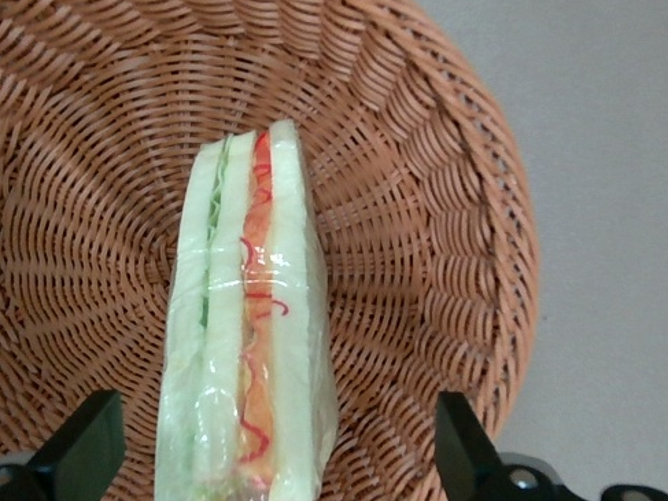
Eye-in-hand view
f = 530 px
Straight-line range from the fingertips to the sandwich at (244, 336): 2.4 centimeters.
The Euclidean distance from the gripper fingertips to the basket at (47, 166) is 17.7 centimeters.
